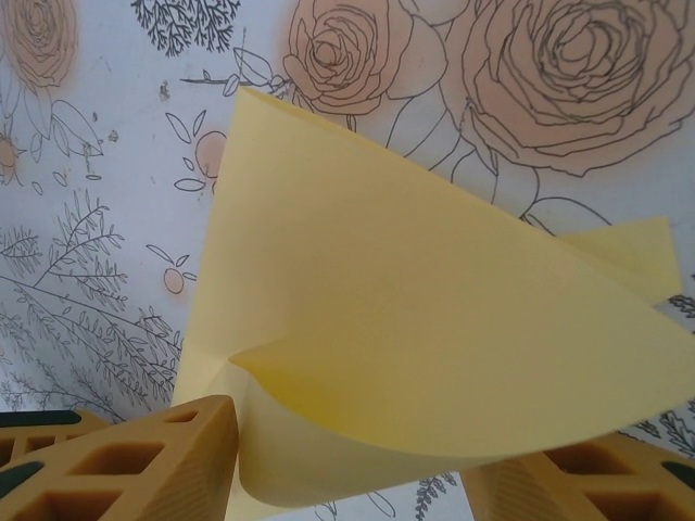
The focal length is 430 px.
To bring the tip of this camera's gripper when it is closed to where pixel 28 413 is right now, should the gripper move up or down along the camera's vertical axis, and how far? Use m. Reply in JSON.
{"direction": "down", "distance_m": 0.018}

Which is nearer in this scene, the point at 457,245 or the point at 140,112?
the point at 457,245

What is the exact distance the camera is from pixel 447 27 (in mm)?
74

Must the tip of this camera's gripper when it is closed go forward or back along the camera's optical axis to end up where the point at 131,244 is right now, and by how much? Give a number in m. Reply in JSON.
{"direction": "forward", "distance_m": 0.039}

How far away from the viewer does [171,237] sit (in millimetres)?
122

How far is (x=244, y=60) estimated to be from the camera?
96 mm

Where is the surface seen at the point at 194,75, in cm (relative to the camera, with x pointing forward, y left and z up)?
(10.3, 3.7, 4.5)

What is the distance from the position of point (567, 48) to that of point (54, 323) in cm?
19.3

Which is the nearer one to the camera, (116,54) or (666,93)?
(666,93)

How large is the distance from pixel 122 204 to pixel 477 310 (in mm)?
109

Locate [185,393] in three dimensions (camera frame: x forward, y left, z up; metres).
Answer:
(0.131, 0.050, -0.041)

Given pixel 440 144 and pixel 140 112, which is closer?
pixel 440 144

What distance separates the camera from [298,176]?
0.304ft

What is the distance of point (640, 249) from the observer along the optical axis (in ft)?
0.224

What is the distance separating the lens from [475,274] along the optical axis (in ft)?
0.261

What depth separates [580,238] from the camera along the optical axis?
0.237 feet

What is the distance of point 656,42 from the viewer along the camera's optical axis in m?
0.061

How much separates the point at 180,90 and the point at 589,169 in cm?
9.4

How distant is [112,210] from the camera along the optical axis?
13.3 centimetres

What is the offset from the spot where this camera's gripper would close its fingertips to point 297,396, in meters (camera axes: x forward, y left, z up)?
(0.005, 0.013, 0.002)

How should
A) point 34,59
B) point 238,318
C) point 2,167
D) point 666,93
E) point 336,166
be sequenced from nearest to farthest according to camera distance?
point 666,93 < point 336,166 < point 238,318 < point 34,59 < point 2,167

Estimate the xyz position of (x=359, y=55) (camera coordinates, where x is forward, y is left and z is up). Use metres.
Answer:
(0.083, -0.002, 0.040)

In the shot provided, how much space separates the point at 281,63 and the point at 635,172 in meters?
0.070

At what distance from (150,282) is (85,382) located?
0.233ft

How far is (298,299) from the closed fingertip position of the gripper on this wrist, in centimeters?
2.8

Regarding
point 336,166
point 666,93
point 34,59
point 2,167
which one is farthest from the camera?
point 2,167
